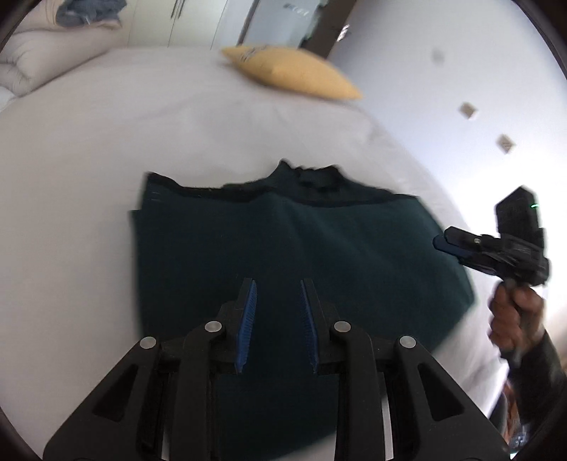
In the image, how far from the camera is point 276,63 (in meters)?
0.468

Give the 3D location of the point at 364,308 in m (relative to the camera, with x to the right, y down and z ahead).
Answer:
(0.080, 0.074, 0.185)

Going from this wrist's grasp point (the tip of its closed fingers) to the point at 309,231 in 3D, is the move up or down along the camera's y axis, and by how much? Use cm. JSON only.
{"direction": "up", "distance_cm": 3.2}

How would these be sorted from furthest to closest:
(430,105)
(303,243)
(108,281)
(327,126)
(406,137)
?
1. (406,137)
2. (430,105)
3. (327,126)
4. (303,243)
5. (108,281)

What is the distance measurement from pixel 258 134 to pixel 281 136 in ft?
0.151

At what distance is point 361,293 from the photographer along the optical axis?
7.64 inches

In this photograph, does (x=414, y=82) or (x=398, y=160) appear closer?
(x=398, y=160)

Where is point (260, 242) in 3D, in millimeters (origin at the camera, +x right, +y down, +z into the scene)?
(-16, 11, 192)

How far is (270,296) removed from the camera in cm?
14.4

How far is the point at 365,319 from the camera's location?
17.7 centimetres

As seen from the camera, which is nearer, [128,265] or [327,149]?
[128,265]

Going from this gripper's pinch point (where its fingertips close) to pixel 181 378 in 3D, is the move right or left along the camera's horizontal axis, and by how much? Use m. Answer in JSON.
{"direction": "left", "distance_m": 0.028}

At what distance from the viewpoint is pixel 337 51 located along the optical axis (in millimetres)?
1835

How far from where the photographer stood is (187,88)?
385 millimetres

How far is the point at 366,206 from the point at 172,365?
0.292 m

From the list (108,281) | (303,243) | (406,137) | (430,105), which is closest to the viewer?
(108,281)

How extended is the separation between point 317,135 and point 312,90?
11.83 inches

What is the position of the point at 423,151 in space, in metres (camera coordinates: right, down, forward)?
(1.099, -0.592, 1.329)

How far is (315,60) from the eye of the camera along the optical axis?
21.34 inches

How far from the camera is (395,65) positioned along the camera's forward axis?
1.321 m

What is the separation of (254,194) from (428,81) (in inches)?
73.20

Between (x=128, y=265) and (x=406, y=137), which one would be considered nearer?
(x=128, y=265)

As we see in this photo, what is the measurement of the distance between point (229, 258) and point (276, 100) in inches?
18.65

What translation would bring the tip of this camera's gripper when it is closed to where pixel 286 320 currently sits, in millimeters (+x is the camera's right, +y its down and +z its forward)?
(6, 25, 6)

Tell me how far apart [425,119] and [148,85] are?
1.755 m

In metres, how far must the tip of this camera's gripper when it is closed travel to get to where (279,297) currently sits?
0.019

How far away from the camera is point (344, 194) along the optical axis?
0.966 feet
